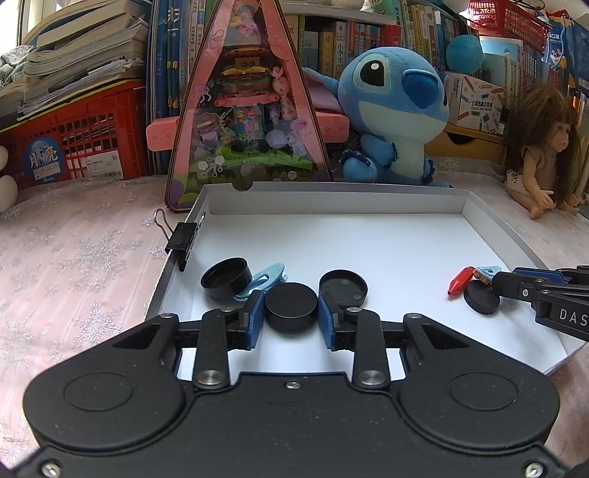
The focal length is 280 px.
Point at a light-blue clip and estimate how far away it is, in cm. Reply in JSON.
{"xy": [275, 274], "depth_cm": 18.1}
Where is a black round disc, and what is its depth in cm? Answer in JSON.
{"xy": [483, 301], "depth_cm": 17.2}
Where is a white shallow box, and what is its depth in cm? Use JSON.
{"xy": [408, 239], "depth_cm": 24.8}
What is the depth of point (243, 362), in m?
0.14
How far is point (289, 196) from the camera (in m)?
0.27
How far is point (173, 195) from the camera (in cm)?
27.0
